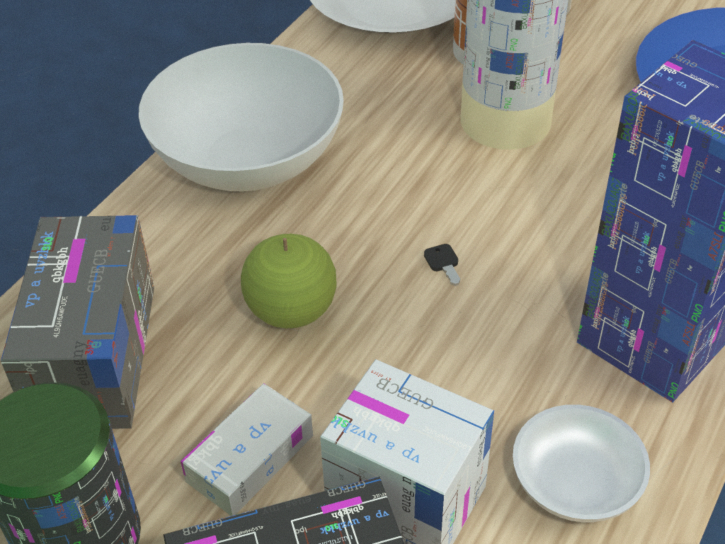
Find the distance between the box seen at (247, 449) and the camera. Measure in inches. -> 26.6 inches.
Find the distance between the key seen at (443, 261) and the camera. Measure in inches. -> 31.9 inches.
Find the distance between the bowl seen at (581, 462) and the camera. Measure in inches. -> 27.1 inches.
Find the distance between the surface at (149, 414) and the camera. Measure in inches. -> 28.5 inches.
